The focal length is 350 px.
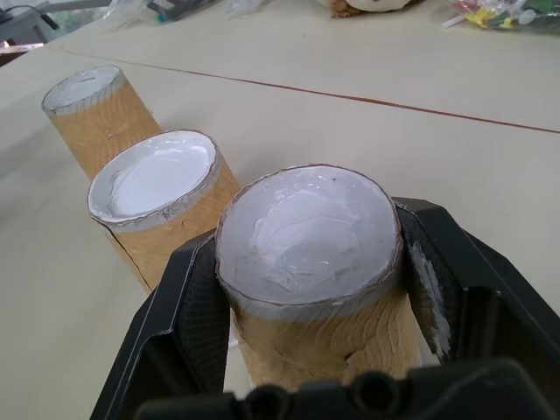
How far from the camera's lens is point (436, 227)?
0.071 m

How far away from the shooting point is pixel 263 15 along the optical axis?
48.5 centimetres

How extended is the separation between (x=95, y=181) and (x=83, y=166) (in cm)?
10.8

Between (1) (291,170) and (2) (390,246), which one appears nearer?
(2) (390,246)

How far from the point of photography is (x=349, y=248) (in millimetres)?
78

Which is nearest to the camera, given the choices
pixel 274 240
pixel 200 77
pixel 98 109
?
pixel 274 240

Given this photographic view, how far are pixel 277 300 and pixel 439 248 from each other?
3.4 centimetres

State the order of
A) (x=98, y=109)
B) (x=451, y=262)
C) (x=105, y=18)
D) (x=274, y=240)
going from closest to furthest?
1. (x=451, y=262)
2. (x=274, y=240)
3. (x=98, y=109)
4. (x=105, y=18)

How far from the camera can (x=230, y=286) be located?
0.078 meters

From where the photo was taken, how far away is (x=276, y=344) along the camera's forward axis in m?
0.079

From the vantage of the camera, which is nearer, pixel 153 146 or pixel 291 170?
pixel 291 170

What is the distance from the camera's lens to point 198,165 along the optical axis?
0.128m

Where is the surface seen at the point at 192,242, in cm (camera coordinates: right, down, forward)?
(-2.2, 0.9, 9.1)

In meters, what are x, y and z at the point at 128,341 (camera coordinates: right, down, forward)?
(-0.027, 0.024, 0.062)

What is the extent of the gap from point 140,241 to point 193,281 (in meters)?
0.053

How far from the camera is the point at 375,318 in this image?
75 mm

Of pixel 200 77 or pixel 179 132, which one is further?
pixel 200 77

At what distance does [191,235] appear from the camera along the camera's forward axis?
0.120 m

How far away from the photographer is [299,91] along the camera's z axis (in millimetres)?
320

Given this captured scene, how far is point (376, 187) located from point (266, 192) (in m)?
0.030

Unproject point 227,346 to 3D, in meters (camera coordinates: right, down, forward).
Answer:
(-0.012, 0.033, 0.083)

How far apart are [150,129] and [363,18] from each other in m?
0.299

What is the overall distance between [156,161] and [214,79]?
27.3 centimetres
